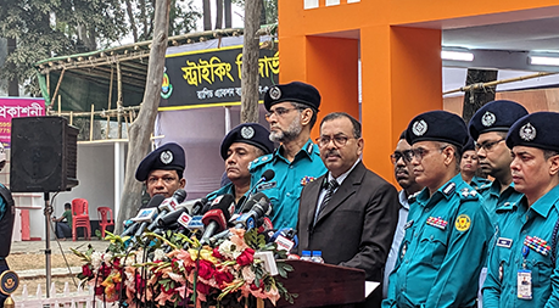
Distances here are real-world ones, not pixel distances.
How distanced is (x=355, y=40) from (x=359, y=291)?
5029 mm

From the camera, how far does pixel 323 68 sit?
839 centimetres

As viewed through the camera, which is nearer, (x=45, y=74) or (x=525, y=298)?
(x=525, y=298)

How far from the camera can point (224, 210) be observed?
4.43 meters

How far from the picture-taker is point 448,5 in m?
7.35

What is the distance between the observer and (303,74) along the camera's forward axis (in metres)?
8.33

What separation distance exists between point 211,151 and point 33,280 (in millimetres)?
6649

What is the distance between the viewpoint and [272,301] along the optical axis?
3557 millimetres

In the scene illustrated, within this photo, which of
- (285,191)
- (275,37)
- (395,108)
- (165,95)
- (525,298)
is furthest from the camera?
(165,95)

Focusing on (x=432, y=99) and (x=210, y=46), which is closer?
(x=432, y=99)

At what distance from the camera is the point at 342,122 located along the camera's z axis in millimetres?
4602

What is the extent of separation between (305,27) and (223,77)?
12339mm

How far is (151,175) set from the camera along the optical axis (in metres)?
6.18

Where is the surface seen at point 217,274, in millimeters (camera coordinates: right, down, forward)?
(-242, 470, 3556)

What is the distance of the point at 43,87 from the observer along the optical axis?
2640cm

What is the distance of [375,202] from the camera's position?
4533 mm

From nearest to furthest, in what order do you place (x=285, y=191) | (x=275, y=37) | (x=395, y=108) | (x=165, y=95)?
(x=285, y=191) → (x=395, y=108) → (x=275, y=37) → (x=165, y=95)

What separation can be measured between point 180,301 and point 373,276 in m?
1.09

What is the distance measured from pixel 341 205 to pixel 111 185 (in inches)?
1009

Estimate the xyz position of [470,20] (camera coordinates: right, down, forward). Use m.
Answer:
(1.55, -1.08, 7.34)

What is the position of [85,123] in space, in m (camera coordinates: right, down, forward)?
(-6.50, -1.02, 31.09)

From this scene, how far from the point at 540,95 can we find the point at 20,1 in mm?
23432

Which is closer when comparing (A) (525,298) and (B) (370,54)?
(A) (525,298)
